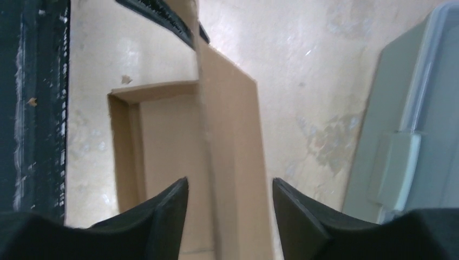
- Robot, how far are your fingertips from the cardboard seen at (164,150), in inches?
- Roughly 9.9 inches.
